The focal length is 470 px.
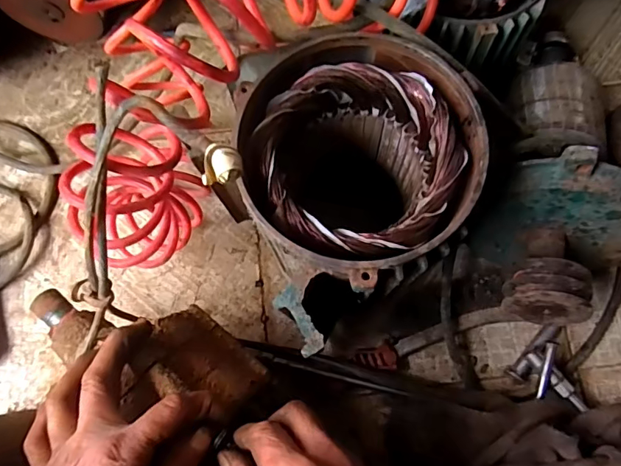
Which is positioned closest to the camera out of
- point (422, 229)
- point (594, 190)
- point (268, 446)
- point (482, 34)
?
point (268, 446)

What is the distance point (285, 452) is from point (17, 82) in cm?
54.2

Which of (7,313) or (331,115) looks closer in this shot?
(331,115)

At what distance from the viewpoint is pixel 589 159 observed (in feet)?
1.09

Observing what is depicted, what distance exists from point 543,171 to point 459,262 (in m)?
0.16

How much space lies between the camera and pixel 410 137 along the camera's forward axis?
1.194 ft

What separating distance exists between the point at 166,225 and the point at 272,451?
21.0cm

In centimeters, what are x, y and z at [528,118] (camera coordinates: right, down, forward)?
(20.1, -10.6, 42.8)

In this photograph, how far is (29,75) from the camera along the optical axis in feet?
1.87

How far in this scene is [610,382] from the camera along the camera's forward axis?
45.5 cm

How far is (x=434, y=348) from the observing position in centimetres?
47.4

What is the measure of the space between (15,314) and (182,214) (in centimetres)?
22.2

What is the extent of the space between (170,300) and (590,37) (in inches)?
22.74

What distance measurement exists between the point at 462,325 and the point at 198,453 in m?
0.28

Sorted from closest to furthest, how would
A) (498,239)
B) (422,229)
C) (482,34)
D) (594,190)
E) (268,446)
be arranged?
1. (268,446)
2. (422,229)
3. (594,190)
4. (482,34)
5. (498,239)

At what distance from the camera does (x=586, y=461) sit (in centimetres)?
37.5

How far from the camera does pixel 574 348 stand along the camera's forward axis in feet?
1.53

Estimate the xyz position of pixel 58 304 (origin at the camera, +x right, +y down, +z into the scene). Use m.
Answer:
(-0.217, 0.061, 0.410)

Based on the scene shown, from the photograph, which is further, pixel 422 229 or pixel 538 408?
pixel 538 408

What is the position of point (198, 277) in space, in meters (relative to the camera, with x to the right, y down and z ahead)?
(-0.118, 0.047, 0.499)

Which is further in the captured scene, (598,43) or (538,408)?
(598,43)

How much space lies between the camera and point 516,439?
0.39m

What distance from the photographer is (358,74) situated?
0.33 m
